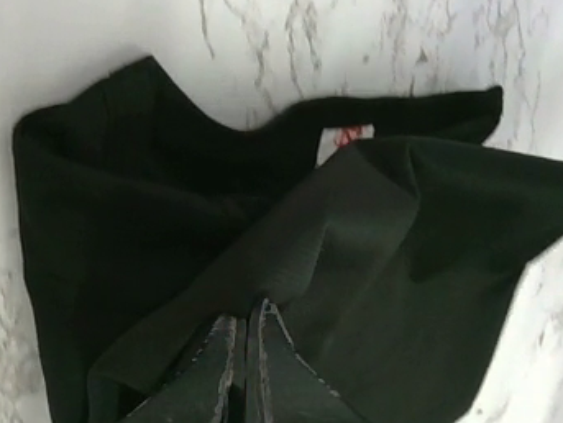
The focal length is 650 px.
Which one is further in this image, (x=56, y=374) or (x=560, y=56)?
(x=560, y=56)

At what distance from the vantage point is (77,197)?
7.52 inches

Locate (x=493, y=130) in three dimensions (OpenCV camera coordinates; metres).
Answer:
(0.104, -0.040, 0.324)

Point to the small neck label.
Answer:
[348,140]

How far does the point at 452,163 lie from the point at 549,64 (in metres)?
0.161

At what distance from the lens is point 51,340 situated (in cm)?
20.2

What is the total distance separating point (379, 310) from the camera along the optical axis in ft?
0.933

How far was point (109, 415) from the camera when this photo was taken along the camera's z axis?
206 millimetres

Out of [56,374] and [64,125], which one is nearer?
[64,125]

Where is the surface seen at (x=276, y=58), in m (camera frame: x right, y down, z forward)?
(-0.002, -0.055, 0.234)

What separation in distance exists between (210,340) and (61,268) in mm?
96

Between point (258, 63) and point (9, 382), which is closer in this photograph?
point (9, 382)

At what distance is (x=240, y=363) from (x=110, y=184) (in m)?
0.104

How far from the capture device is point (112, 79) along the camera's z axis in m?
0.192

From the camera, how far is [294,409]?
0.086 metres

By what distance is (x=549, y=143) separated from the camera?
396 mm

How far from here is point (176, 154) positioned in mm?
215

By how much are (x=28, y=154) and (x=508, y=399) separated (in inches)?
16.54
